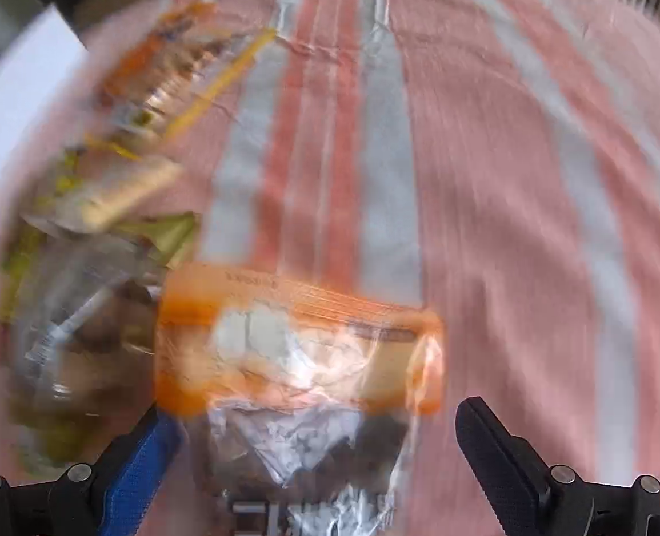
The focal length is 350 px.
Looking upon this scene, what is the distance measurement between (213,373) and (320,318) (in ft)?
0.102

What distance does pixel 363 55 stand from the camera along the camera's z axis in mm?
204

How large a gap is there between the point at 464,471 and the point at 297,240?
11.7 centimetres

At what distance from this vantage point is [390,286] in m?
0.142

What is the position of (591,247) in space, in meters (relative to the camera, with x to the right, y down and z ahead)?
(0.122, -0.013, 0.134)

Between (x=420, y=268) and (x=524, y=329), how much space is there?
50mm

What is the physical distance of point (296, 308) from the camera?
0.092 metres

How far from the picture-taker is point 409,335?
9.6cm

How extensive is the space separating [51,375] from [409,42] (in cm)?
27.7

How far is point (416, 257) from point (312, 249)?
4.4 cm

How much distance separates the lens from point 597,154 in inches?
5.99

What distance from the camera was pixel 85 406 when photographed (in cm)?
10.8

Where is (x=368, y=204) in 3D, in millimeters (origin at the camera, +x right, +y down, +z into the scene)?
(17, -28, 158)

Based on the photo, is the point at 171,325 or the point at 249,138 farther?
the point at 249,138

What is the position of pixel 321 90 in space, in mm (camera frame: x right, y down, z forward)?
(-4, -106, 194)

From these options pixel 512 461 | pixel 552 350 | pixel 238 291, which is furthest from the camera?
pixel 552 350

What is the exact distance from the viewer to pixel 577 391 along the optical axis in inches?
4.39

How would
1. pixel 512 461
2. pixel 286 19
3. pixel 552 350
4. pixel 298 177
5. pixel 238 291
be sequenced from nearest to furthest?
pixel 512 461 → pixel 238 291 → pixel 552 350 → pixel 298 177 → pixel 286 19

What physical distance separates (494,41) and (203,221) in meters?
0.233

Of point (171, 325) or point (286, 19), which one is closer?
point (171, 325)

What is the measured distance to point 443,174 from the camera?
0.521 feet

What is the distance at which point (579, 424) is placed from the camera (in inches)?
4.16
